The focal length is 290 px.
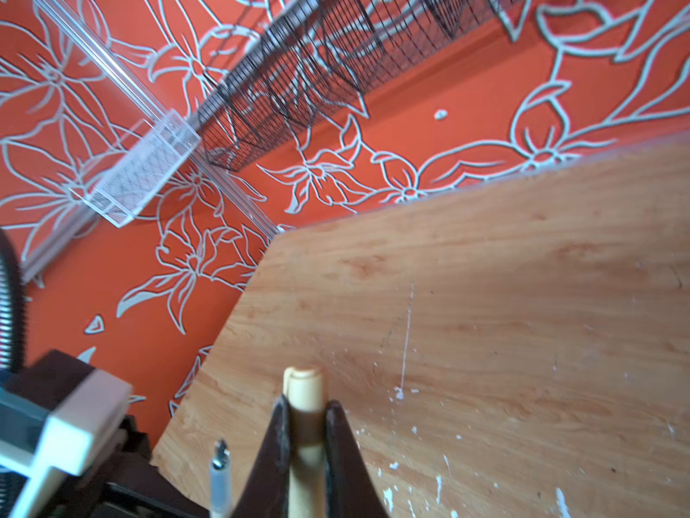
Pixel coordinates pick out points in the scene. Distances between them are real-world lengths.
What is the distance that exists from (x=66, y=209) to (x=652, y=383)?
3.105ft

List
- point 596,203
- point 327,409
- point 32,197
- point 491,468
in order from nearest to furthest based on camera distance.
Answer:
point 327,409
point 491,468
point 596,203
point 32,197

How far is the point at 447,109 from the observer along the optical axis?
0.507m

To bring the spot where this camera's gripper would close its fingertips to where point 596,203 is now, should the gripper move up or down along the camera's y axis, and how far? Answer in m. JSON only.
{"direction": "up", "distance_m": 0.116}

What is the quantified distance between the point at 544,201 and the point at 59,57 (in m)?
1.011

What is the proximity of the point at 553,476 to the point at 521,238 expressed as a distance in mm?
269

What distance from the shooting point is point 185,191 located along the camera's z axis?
774mm

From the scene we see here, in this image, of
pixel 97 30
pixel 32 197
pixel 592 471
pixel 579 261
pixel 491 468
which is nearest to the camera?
pixel 592 471

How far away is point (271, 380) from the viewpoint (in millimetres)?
559

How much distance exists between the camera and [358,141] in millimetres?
612

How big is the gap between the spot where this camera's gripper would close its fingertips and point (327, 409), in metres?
0.012

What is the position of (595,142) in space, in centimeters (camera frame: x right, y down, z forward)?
(36.5, -16.2, 47.6)

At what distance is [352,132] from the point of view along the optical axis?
601 mm

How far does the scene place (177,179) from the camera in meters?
0.761

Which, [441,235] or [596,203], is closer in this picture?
[596,203]

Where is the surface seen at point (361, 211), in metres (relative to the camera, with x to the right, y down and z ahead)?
(0.036, -0.116, 0.765)

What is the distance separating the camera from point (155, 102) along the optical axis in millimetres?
695

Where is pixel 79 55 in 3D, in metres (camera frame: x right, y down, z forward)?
(-0.632, -0.453, 0.602)

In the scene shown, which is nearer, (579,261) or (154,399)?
(579,261)

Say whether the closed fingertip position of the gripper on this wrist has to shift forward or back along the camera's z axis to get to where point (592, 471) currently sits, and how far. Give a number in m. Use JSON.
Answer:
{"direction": "forward", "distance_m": 0.185}

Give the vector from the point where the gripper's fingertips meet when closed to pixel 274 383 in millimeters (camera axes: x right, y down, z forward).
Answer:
(-124, 175, 452)

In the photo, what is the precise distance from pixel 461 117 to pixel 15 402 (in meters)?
0.592

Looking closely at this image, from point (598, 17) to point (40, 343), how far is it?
1023 mm

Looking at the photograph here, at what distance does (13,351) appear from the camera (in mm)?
132

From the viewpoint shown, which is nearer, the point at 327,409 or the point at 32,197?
the point at 327,409

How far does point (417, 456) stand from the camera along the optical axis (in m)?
0.353

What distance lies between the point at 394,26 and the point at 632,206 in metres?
0.370
